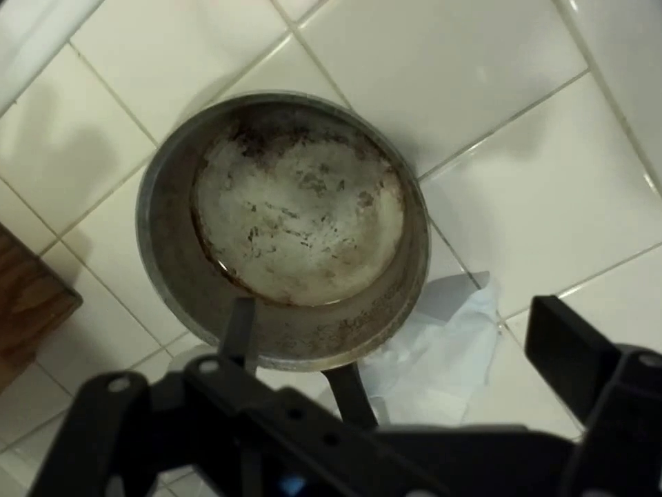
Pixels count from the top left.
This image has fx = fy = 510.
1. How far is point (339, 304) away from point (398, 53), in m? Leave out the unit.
0.159
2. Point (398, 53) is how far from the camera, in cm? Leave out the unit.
27.8
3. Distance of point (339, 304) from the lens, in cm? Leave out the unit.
33.9
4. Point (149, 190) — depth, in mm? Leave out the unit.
270
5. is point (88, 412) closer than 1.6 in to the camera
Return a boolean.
False
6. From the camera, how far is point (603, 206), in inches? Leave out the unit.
11.9
